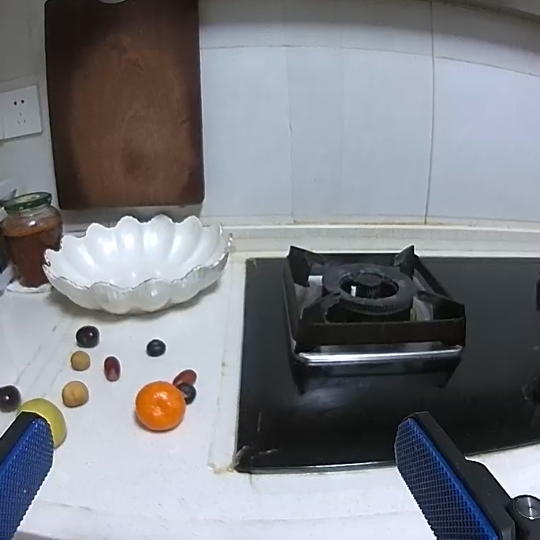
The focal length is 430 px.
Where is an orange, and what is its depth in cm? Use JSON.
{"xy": [161, 407], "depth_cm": 36.4}
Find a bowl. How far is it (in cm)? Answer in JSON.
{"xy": [130, 265], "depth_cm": 70.2}
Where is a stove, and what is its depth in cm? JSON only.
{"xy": [511, 363], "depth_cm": 41.2}
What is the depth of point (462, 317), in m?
0.425
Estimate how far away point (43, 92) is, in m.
0.664
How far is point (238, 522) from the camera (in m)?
0.284
